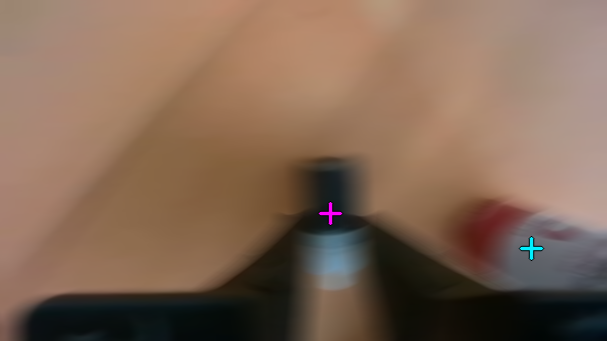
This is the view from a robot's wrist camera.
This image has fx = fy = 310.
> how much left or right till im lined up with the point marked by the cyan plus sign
6.7 centimetres right.
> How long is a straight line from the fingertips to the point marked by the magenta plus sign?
1.5 centimetres.
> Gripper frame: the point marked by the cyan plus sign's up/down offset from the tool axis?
0.5 centimetres down.
